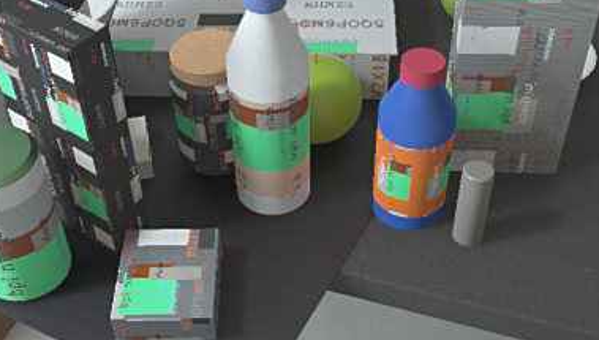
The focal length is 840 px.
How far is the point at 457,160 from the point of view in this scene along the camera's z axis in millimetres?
705

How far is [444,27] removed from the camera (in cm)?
86.7

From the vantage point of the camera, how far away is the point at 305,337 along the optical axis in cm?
148.8

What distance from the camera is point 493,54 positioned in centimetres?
63.0

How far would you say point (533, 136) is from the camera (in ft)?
2.241

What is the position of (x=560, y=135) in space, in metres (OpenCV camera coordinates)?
(0.207, -0.028, 0.680)

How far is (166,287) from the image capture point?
23.21 inches

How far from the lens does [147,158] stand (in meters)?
0.696

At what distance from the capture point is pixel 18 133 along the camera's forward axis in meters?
0.567

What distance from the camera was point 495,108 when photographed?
665 mm
